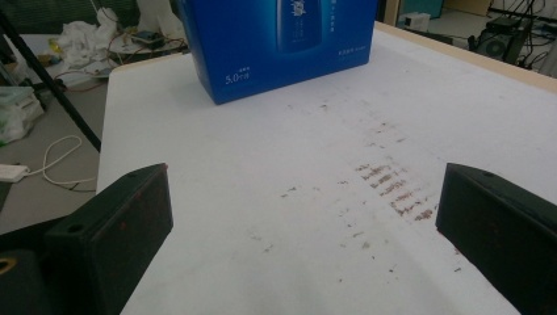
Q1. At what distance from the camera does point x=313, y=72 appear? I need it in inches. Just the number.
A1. 16.6

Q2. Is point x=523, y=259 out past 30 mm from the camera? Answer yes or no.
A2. yes

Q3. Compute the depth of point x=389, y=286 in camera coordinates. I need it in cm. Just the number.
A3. 18.4

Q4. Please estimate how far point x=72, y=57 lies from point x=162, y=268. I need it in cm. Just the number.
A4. 316.8

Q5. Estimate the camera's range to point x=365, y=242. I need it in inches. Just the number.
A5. 8.2

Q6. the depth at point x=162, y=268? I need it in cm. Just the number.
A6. 21.1

